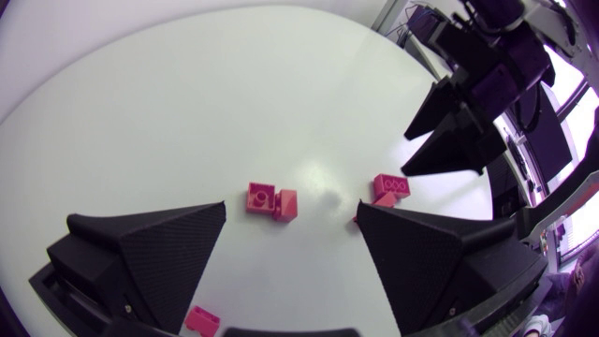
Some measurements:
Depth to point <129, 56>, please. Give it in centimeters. 32.1 cm
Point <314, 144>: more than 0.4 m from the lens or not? no
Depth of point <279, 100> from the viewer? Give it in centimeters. 35.8 cm
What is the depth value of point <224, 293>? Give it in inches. 7.4 in
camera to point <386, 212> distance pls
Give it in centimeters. 7.9 cm
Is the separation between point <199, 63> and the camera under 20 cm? no
